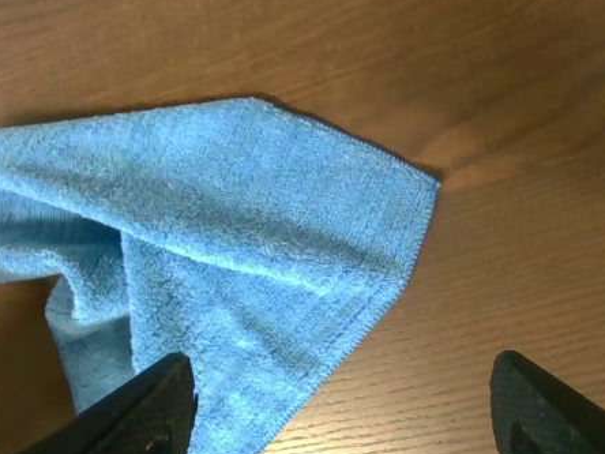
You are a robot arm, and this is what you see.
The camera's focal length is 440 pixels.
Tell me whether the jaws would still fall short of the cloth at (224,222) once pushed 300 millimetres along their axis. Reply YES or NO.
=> NO
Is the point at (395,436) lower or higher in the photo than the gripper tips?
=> In the photo, the point at (395,436) appears lower than the gripper tips.
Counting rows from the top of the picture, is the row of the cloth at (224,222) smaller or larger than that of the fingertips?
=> The row number is smaller for the cloth at (224,222).
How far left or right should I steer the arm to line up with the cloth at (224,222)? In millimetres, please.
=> Close to 68 millimetres to the left.
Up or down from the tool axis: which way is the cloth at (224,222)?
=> Move down.
